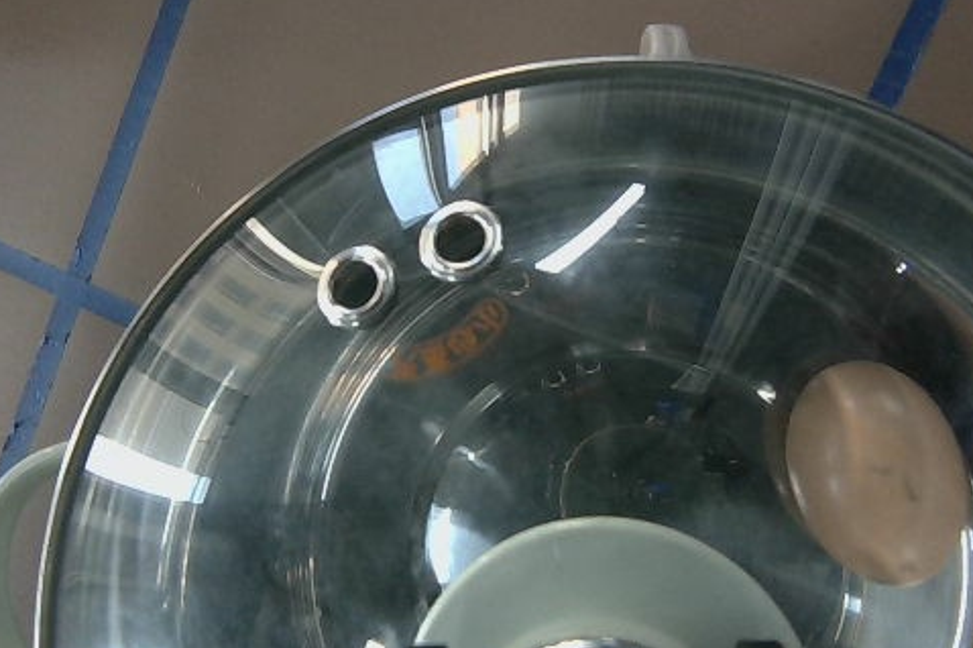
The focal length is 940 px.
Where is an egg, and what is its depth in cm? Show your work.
Location: (880, 473)
Opposite edges: (809, 377), (942, 567)
Apparent size = sqrt((942 - 809)**2 + (567 - 377)**2) = 232 px
Physical size ~ 5.7 cm
Distance = focal length * physical size / apparent size = 940 * 5.7 / 232 = 23.1 cm
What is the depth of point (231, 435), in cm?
21.7
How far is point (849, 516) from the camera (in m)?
0.24
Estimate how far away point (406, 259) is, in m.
0.22
